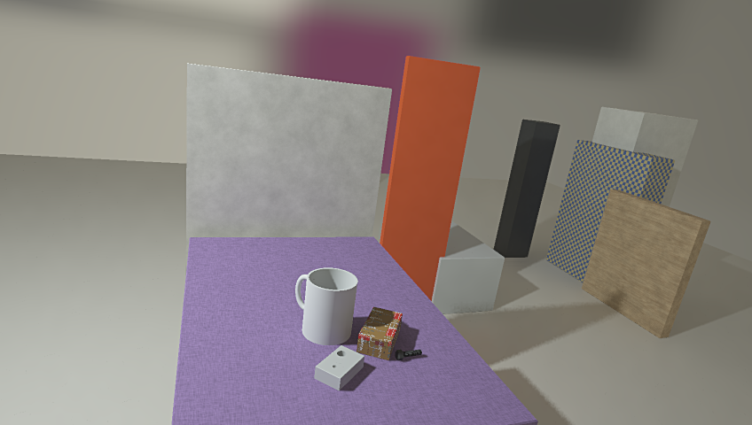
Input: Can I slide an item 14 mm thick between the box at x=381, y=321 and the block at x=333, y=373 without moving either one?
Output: Yes.
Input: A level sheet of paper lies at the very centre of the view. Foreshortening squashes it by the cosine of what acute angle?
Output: 73 deg.
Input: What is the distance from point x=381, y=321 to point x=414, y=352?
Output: 80 mm.
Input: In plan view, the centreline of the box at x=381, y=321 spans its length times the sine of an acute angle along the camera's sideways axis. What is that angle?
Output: 11 deg.
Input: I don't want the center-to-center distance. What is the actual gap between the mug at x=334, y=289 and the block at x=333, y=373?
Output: 33 mm.
